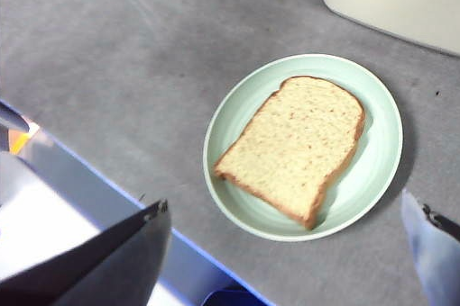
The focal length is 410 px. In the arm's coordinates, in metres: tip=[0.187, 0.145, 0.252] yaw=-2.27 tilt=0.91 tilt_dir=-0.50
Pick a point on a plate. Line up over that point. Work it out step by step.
Plate: at (378, 151)
Going straight down, the gripper lands at: (358, 302)
Error right in the picture: about 0.031 m
Error up in the picture: about 0.132 m
Picture right, in the arm's axes = (cos(yaw), sin(yaw)) = (cos(-2.27), sin(-2.27)) = (-0.644, -0.765)
Picture up, in the arm's axes = (-sin(yaw), cos(yaw)) = (0.765, -0.644)
Move = error right * picture right + error up * picture up = 0.031 * (-0.644, -0.765) + 0.132 * (0.765, -0.644) = (0.081, -0.109) m
Goal = tip + move = (0.187, 0.145) + (0.081, -0.109) = (0.268, 0.036) m
Length of the move = sqrt(0.081^2 + (-0.109)^2) = 0.136 m
Lined up before moving (within 0.02 m)? 0.136 >= 0.02, so no
